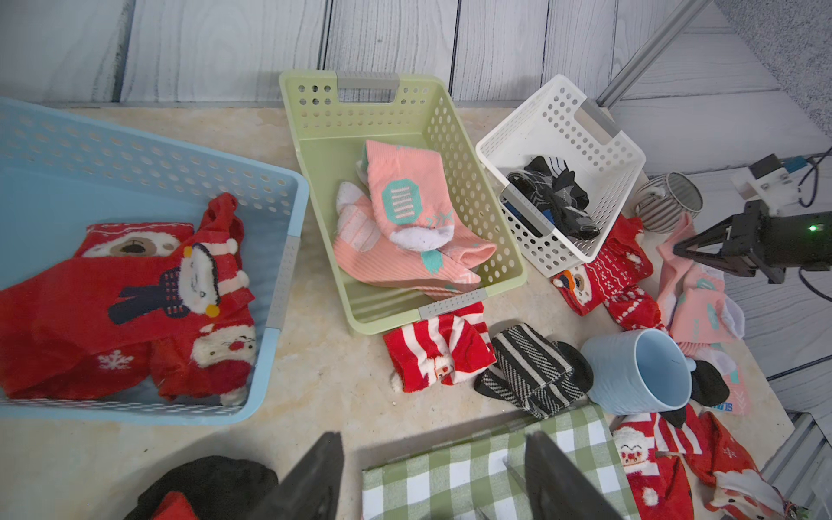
In which direction and by how much should the end effector translate sideways to align with the blue basket @ (85, 172), in centimeters?

The horizontal offset in the image from the tool tip to the blue basket @ (85, 172) is 33.2cm to the left.

In the eye-in-hand camera, how far vertically is the blue basket @ (85, 172) from the gripper's approach line, in centimeters?

To bring the jaws onto the blue basket @ (85, 172) vertically in the wrist view, the gripper should travel 4.4cm up.

